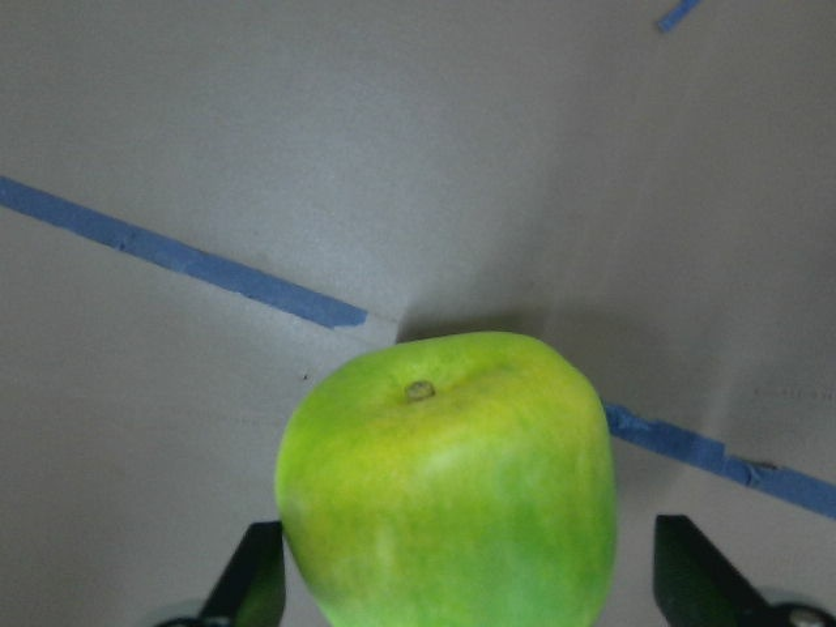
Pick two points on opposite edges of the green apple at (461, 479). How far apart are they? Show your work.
Actual size ≈ 7.4 cm
Edge pixels: (276, 479), (613, 479)
Size in the image = 613 - 276 = 337 px
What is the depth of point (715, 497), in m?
0.176
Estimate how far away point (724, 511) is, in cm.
17.7
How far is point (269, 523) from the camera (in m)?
0.143
